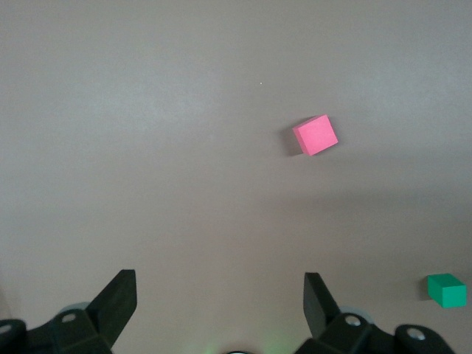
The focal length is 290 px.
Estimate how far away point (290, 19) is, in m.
0.562
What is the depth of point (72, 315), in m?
0.105
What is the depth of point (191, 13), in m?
0.564
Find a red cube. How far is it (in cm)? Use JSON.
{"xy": [316, 136], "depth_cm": 54.4}
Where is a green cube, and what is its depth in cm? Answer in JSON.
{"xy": [446, 289], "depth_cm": 60.3}
